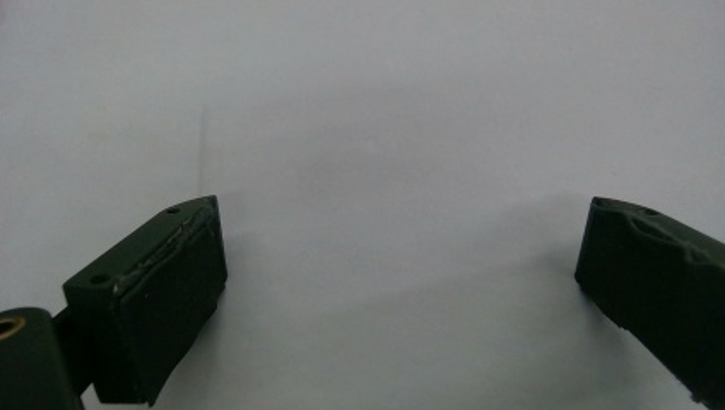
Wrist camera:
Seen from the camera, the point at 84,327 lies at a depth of 6.1 cm.
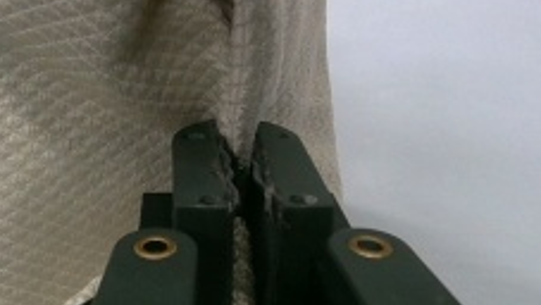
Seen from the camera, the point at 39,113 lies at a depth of 9.3 cm.
